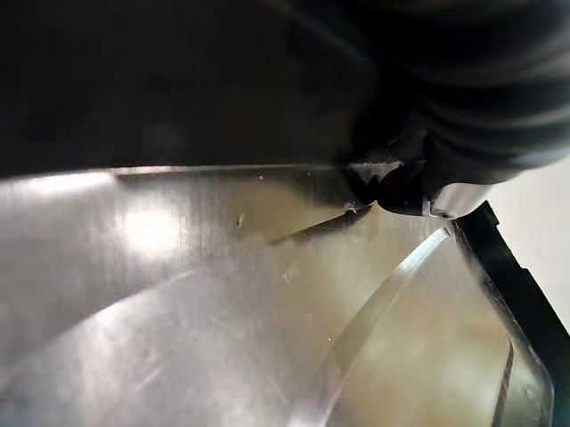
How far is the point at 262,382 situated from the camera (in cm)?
7.5

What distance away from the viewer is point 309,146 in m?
0.120

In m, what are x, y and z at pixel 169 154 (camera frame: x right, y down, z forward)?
(-0.040, -0.022, 0.087)

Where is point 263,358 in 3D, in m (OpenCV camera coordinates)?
(-0.009, 0.039, 0.077)

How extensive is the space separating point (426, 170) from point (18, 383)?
4.73 inches

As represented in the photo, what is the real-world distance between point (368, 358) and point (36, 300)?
0.430ft

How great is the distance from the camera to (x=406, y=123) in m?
0.069

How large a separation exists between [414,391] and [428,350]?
0.030m

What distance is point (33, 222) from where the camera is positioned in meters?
0.061

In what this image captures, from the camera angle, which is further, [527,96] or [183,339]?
[183,339]

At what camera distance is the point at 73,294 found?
6.8 cm

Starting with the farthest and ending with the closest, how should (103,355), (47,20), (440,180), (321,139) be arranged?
(321,139) > (440,180) > (103,355) > (47,20)

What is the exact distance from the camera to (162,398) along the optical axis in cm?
6.9

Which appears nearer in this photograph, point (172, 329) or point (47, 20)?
point (47, 20)

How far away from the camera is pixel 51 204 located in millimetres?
66

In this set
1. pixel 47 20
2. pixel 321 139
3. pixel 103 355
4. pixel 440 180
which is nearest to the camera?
pixel 47 20

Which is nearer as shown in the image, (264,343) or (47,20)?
(47,20)

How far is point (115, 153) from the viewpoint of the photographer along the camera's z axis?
7.4 centimetres

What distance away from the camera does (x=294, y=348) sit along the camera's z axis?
89mm

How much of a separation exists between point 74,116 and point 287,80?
52mm

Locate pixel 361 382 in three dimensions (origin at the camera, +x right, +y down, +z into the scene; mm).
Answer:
(31, 74, 124)

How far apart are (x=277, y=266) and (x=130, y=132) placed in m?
0.060

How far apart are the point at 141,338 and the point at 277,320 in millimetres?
38
